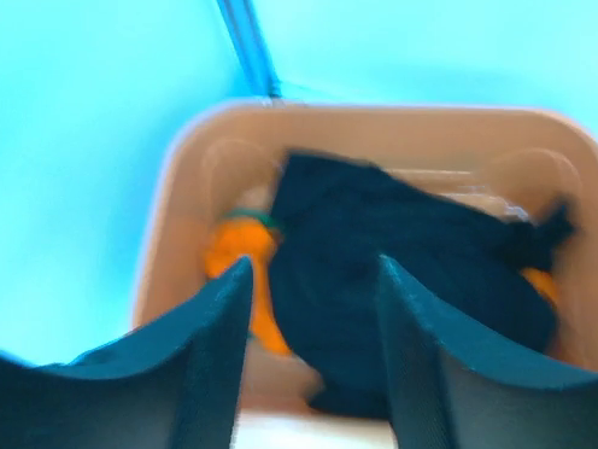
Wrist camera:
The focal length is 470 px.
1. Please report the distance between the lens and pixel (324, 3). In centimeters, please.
Around 49.7 centimeters.
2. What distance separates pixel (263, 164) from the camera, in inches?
The camera is 19.7 inches from pixel (263, 164).
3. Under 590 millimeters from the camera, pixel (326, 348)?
Yes
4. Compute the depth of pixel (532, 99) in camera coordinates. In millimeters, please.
Around 492 millimeters.
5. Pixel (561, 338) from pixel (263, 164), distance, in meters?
Close to 0.326 meters.
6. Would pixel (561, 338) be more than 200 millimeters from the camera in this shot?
Yes
